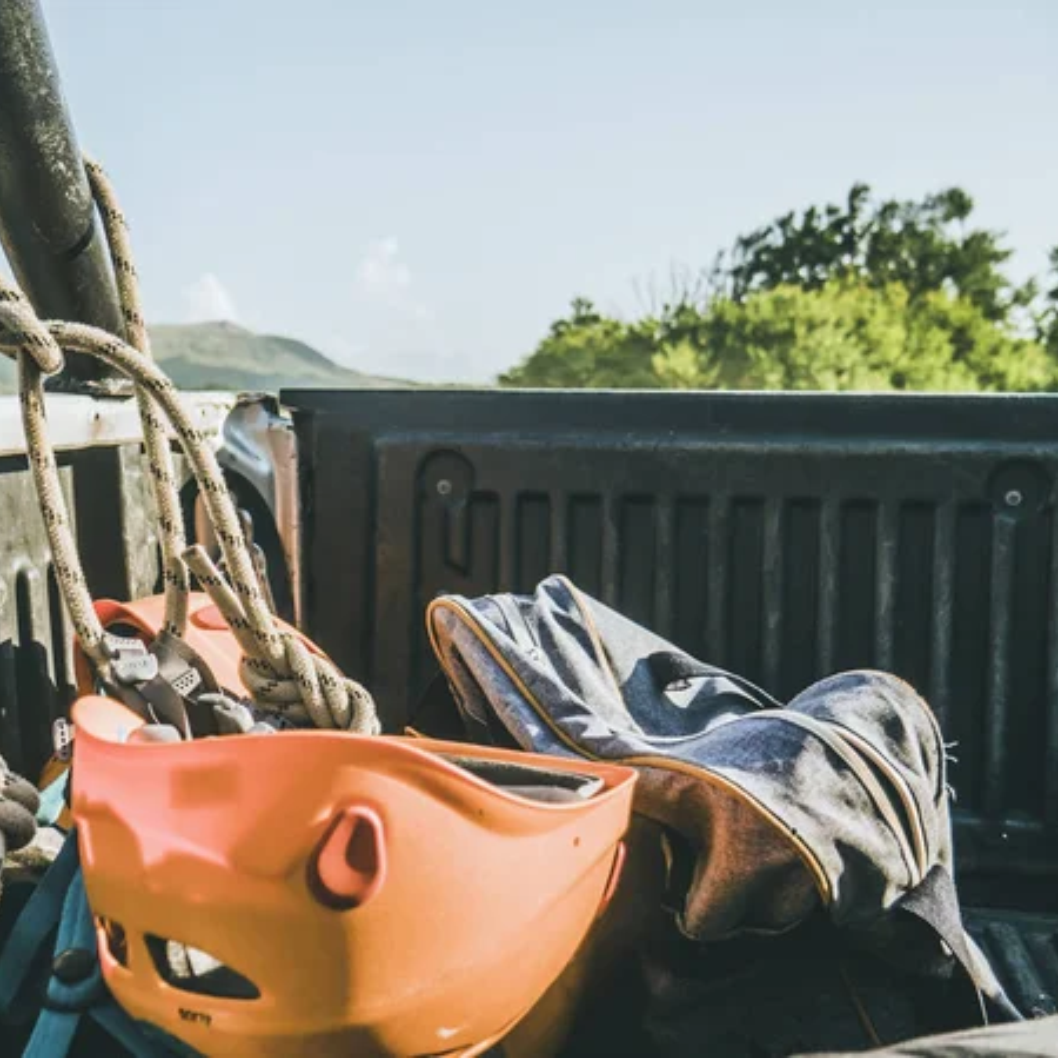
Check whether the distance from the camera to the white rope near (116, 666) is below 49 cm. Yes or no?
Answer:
No.
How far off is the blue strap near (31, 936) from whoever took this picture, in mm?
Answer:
917 mm.
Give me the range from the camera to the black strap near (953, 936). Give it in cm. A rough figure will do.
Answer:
92 cm.
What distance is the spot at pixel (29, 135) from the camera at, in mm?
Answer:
1114 mm.
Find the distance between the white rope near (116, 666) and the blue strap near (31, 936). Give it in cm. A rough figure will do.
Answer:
16 cm.
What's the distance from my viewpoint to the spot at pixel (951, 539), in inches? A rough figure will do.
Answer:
49 in.
